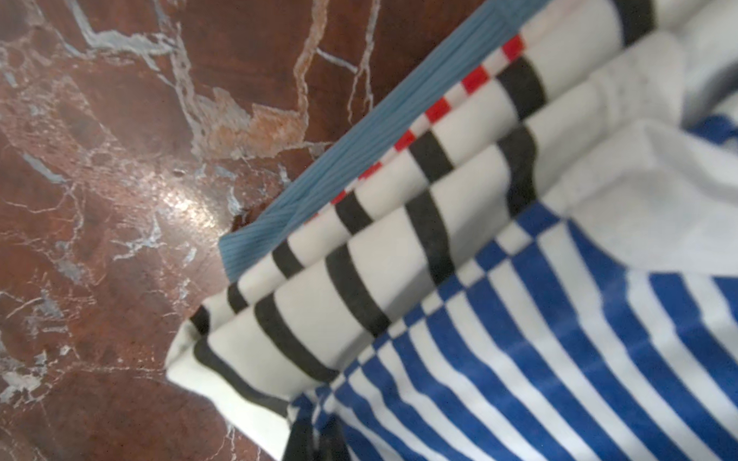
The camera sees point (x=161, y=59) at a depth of 9.6 cm.
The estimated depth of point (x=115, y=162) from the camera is 10.4 cm.
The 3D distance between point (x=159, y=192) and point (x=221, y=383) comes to 6.2 cm.
